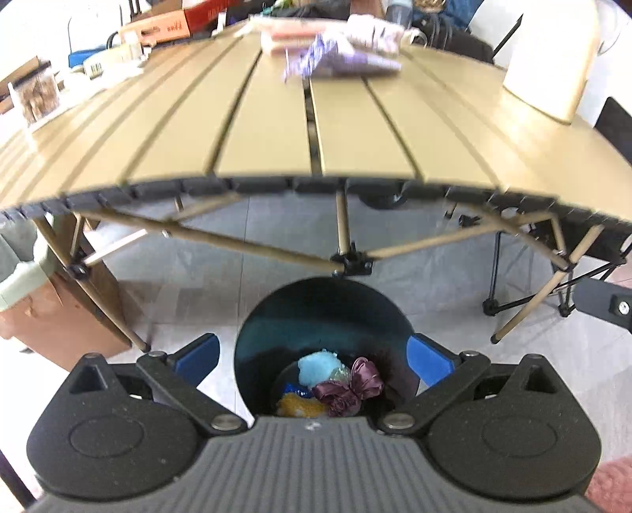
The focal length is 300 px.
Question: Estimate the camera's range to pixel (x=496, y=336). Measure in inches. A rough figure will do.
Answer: 24 in

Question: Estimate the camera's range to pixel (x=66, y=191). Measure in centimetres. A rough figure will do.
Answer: 15 cm

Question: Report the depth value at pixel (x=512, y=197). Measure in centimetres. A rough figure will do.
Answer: 16 cm

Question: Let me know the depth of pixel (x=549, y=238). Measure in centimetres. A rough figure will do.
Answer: 43 cm

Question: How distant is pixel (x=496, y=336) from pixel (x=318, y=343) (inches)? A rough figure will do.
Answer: 17 in

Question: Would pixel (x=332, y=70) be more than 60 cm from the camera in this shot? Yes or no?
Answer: No

